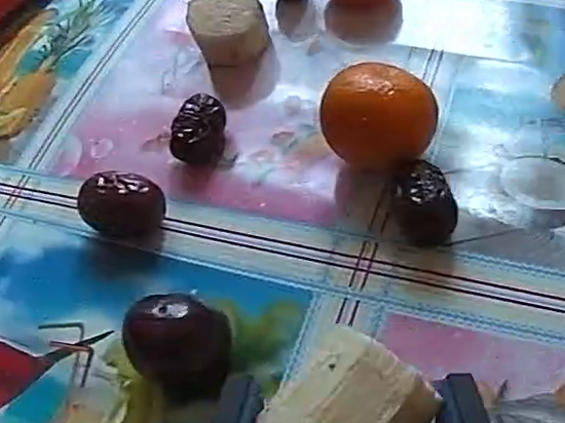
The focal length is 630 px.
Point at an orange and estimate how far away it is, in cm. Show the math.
Location: (378, 113)
Edges: (323, 96), (431, 139)
Size in the image = √((431 − 323)² + (139 − 96)²) = 116 px
True size ≈ 3.5 cm
Distance = focal length × true size ÷ size in the image = 630 × 3.5 ÷ 116 = 19.0 cm
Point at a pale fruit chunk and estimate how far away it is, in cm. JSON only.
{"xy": [349, 419], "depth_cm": 10.3}
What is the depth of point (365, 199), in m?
0.198
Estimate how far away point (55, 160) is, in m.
0.229
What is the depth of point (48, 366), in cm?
17.9
